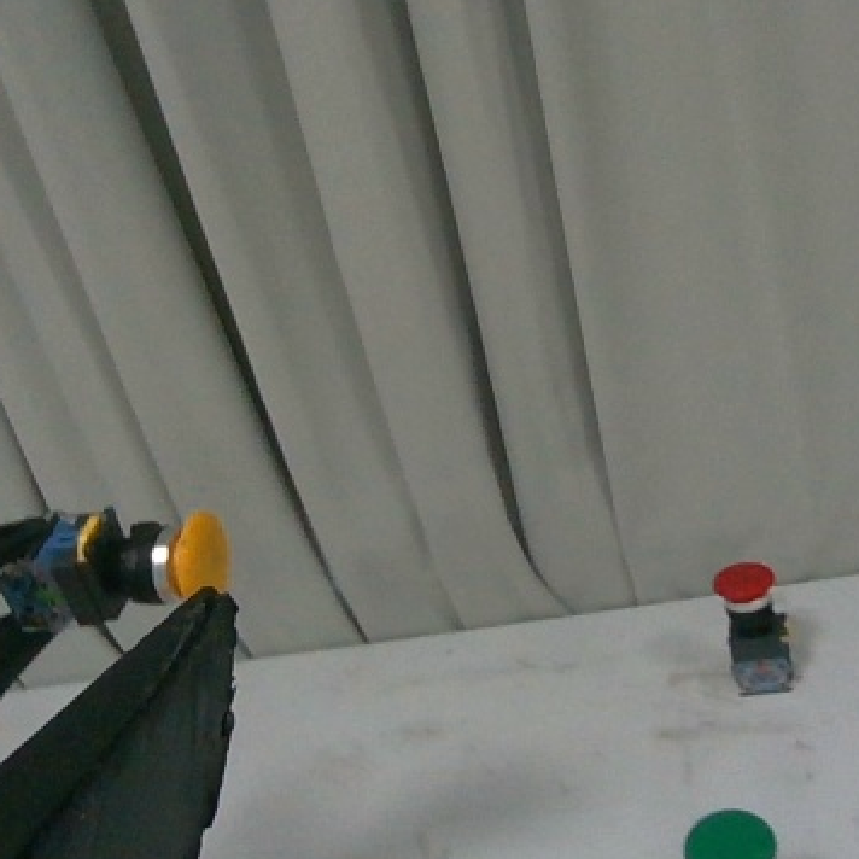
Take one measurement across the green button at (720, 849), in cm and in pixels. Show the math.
Physical size ≈ 3.6 cm
Edge pixels: (686, 849), (775, 849)
Apparent size = 775 − 686 = 89 px
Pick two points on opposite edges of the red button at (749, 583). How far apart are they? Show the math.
Physical size ≈ 3.6 cm
Edge pixels: (713, 583), (773, 583)
Apparent size = 773 − 713 = 60 px
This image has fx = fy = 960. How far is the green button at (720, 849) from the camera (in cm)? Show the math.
Depth = focal length × physical size / apparent size = 960 × 3.6 / 89 = 38.8 cm
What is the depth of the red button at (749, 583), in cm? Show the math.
Depth = focal length × physical size / apparent size = 960 × 3.6 / 60 = 57.6 cm
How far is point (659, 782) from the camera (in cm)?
54.4
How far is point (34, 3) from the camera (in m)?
0.622
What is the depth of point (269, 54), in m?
0.620
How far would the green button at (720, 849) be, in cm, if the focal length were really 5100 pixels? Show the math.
Depth = focal length × physical size / apparent size = 5100 × 3.6 / 89 = 206.3 cm
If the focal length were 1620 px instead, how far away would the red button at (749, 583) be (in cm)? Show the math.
Depth = focal length × physical size / apparent size = 1620 × 3.6 / 60 = 97.2 cm
